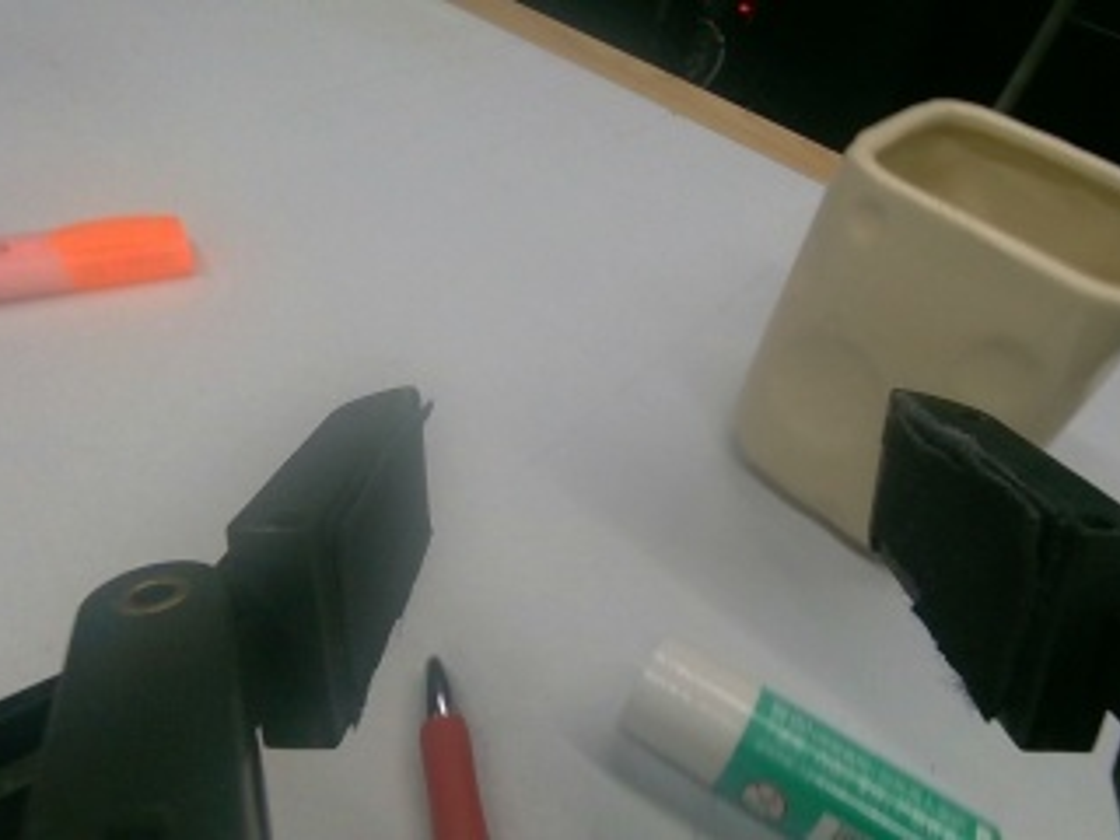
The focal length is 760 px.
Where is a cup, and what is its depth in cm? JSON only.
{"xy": [995, 257], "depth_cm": 17.1}
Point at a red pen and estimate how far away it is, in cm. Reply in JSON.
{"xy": [446, 796], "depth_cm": 16.0}
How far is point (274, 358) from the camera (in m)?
0.254
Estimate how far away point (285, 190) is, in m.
0.323
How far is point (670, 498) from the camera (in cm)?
24.4
